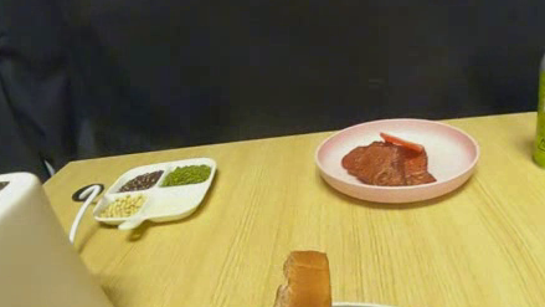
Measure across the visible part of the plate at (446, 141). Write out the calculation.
Actual span ≈ 21.1 cm
Edges: (317, 160), (477, 160)
Span in the image = 477 - 317 = 160 px
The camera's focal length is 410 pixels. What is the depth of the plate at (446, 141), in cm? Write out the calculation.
Depth = focal length × actual span / span in the image = 410 × 21.1 / 160 = 54.1 cm
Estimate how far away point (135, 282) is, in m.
0.362
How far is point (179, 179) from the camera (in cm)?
54.8
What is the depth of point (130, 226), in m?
0.437
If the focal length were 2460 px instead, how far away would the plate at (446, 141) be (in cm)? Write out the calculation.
Depth = focal length × actual span / span in the image = 2460 × 21.1 / 160 = 324.4 cm
